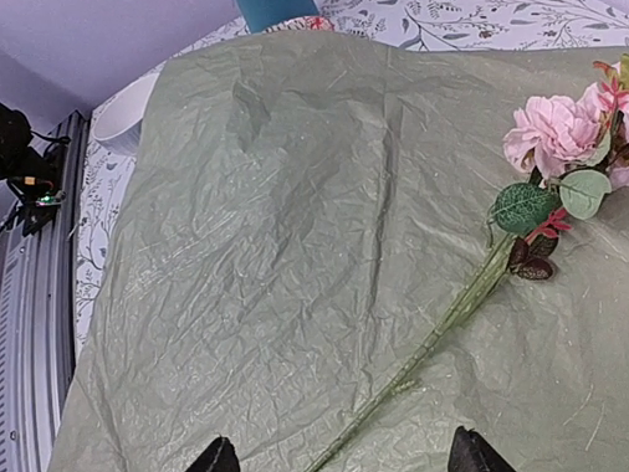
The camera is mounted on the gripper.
Suppose the picture is rotated 270 degrees clockwise. Is the flower at pixel (555, 133) then in the bottom or top half?
[A] bottom
[B] top
[B] top
If the flower at pixel (555, 133) were moved across to the opposite side of the gripper, which way would it go in the image, right or left?
[A] left
[B] right
[A] left
